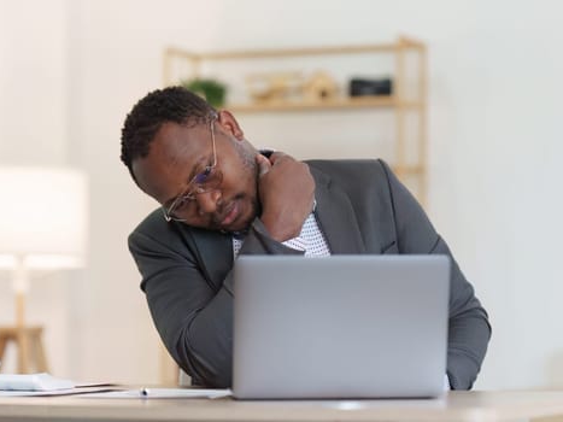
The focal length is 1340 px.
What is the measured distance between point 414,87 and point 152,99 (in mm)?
3034

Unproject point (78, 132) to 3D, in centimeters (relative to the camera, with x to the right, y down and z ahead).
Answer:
(-87, -34, 576)

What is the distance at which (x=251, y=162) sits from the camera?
238cm

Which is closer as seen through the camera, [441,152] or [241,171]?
[241,171]

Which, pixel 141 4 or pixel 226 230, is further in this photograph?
pixel 141 4

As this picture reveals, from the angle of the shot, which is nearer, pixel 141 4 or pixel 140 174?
pixel 140 174

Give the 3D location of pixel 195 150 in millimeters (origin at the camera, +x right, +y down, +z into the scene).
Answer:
(-146, -104, 2277)

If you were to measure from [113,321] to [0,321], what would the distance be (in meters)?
0.52

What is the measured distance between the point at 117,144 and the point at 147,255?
10.8ft

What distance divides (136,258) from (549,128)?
285 cm

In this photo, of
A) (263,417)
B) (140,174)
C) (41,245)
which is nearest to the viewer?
(263,417)

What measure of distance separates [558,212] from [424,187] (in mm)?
520

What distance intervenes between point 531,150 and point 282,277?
345 centimetres

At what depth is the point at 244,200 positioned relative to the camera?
234 cm

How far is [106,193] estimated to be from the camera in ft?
18.7

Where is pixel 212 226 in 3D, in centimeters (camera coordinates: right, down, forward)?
(-12, 3, 235)

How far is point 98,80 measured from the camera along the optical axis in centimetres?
575

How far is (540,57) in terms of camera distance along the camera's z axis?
503cm

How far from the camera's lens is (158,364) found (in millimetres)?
5583

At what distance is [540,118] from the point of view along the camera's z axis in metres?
5.02

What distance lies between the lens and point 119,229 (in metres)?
5.65

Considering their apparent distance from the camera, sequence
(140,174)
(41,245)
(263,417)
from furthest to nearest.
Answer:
(41,245) > (140,174) > (263,417)

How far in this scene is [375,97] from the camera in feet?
16.9
